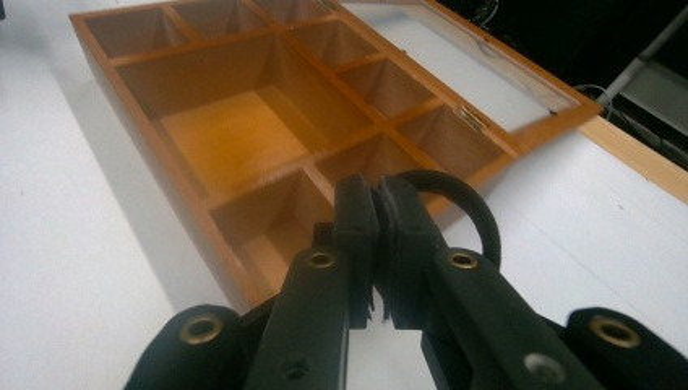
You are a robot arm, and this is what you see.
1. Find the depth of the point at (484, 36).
0.402 m
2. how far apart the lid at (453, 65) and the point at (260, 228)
0.297 m
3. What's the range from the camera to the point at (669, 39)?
1.187 m
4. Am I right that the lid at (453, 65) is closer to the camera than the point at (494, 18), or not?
yes
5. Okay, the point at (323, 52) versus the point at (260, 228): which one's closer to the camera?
the point at (260, 228)
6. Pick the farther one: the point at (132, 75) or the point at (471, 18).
the point at (471, 18)
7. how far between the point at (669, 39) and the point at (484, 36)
1.270 m
